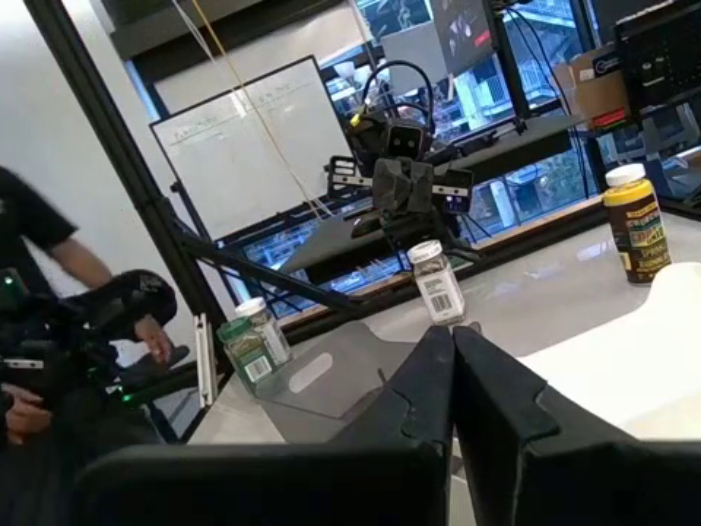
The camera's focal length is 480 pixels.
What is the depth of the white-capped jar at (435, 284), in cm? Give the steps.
Real span ≈ 4.8 cm
Edges: (421, 290), (454, 277)
Span in the image = √((454 − 421)² + (290 − 277)²) = 35 px
Distance = focal length × real span ÷ span in the image = 480 × 4.8 ÷ 35 = 65.8 cm
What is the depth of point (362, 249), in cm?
95.1
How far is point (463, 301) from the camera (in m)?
0.650
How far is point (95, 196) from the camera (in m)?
2.417
